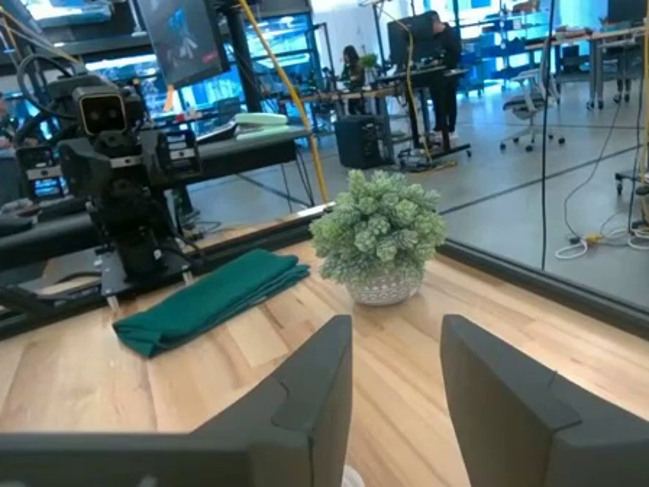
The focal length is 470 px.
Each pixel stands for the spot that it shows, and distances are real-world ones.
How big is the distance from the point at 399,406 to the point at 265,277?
31.5cm

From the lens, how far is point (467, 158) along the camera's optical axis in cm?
472.4

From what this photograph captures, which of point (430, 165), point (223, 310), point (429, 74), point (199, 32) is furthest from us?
point (430, 165)

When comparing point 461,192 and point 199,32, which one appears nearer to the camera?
point 199,32

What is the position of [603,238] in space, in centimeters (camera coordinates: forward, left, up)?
(252.5, -156.5, 2.8)

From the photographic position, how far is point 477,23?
4726 mm

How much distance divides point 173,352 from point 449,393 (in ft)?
1.601

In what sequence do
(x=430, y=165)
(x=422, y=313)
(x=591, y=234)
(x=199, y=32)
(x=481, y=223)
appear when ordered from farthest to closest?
(x=430, y=165) > (x=481, y=223) > (x=591, y=234) > (x=199, y=32) > (x=422, y=313)

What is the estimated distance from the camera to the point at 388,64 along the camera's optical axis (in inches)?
180.81

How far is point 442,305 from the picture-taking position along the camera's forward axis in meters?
0.512

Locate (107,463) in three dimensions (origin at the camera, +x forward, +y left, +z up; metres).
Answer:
(0.036, 0.016, -0.016)

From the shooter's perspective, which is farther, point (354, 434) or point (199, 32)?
point (199, 32)

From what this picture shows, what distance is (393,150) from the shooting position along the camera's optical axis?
15.752 feet

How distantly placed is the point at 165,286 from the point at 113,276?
0.084 meters

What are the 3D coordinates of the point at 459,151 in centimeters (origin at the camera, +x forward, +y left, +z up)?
(479.4, -140.4, 94.9)

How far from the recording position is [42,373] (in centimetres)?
54.9

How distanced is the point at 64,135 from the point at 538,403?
641mm

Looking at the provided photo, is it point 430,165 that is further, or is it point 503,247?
point 430,165

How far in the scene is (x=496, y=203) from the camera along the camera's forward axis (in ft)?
11.003

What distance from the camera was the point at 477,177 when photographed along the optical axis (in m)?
4.034

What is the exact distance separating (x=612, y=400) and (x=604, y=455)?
35.2 cm

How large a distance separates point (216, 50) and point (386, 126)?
382.8 cm

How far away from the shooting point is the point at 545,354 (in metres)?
0.396
